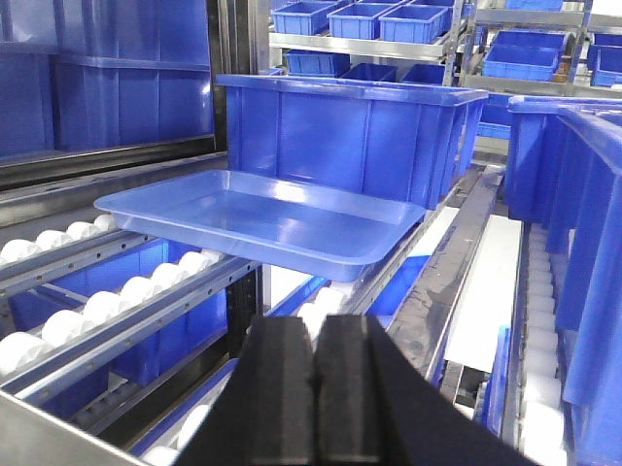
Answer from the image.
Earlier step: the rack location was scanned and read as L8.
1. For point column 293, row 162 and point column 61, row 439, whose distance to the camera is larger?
point column 293, row 162
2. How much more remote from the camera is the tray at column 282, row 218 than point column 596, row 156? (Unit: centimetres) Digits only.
30.6
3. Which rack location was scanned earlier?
The rack location scanned earlier was L8.
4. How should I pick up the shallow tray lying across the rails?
Hold it by its rim on opposite sides and lift it evenly so it stays level.
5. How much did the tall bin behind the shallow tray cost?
I can't tell its price from a photo.
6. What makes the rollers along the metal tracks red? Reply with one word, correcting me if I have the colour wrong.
White
